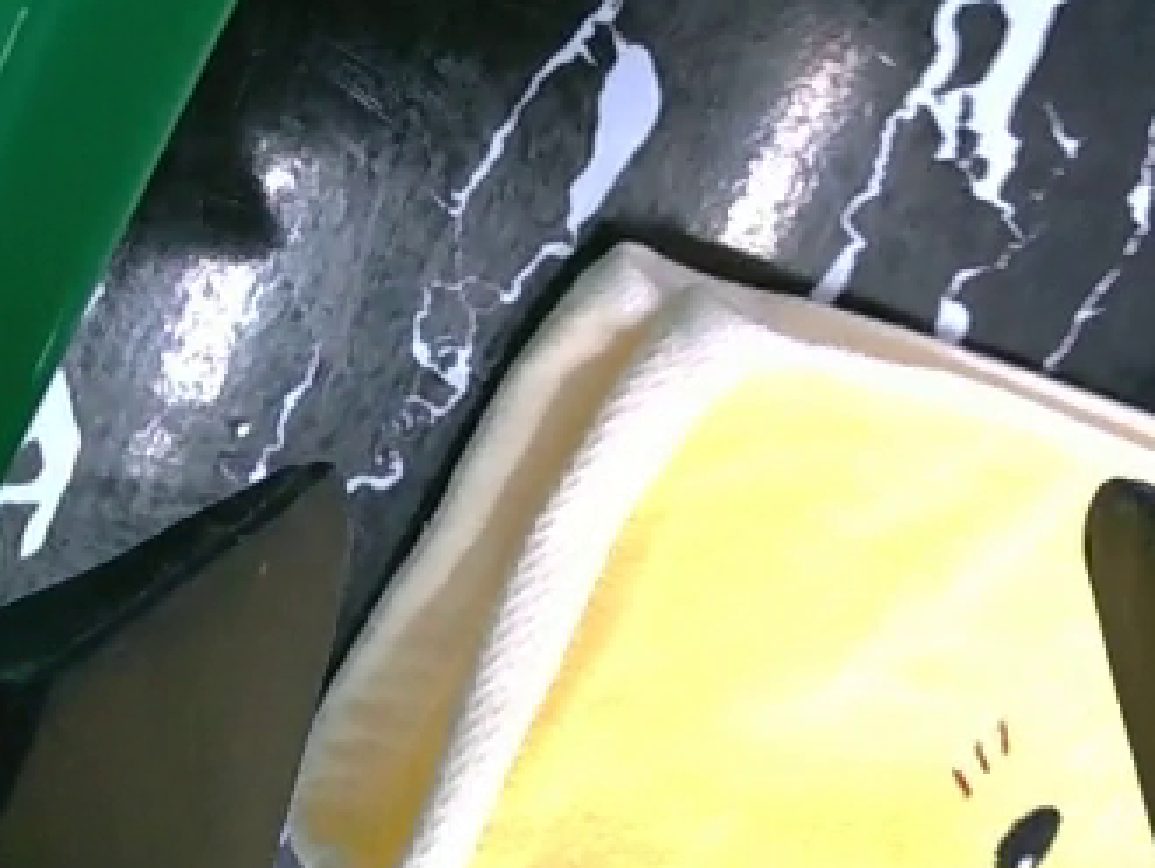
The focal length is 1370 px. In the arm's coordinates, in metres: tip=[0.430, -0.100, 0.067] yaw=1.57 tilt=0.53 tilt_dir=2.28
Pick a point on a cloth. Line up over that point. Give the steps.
Cloth: pixel (733, 659)
Where the gripper would land: (580, 305)
Error right in the picture ≈ 0.021 m
Error up in the picture ≈ -0.068 m
Picture right, in the arm's axes = (cos(yaw), sin(yaw)) = (cos(1.57), sin(1.57)) = (0.001, 1.000)
Picture up, in the arm's axes = (-sin(yaw), cos(yaw)) = (-1.000, 0.001)
Move = error right × picture right + error up × picture up = 0.021 × (0.001, 1.000) + (-0.068) × (-1.000, 0.001) = (0.068, 0.021) m
New position = tip + move = (0.430, -0.100) + (0.068, 0.021) = (0.498, -0.079) m
Length of the move = √(0.068² + 0.021²) = 0.071 m
Lined up to begin with (within 0.02 m)? 0.071 ≥ 0.02, so no
